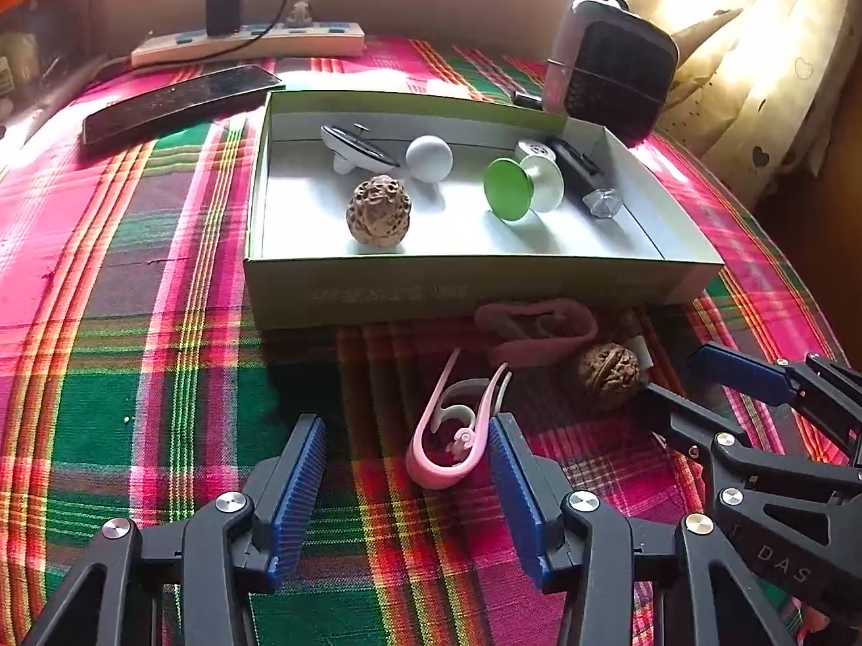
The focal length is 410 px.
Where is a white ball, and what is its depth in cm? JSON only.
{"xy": [430, 158], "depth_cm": 20.5}
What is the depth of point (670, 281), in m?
0.175
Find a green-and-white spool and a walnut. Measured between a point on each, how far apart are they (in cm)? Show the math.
Green-and-white spool: pixel (521, 188), depth ~ 19.0 cm
Walnut: pixel (379, 211), depth ~ 15.9 cm
Offset across the image ~ 7.2 cm
Depth offset = 19.0 - 15.9 = 3.1 cm
Distance = sqrt(offset across the image**2 + depth offset**2) = sqrt(7.2**2 + 3.1**2) = 7.8 cm
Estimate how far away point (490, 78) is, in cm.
39.1
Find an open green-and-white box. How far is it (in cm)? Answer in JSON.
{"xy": [471, 282], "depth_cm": 14.3}
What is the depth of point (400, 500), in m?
0.117
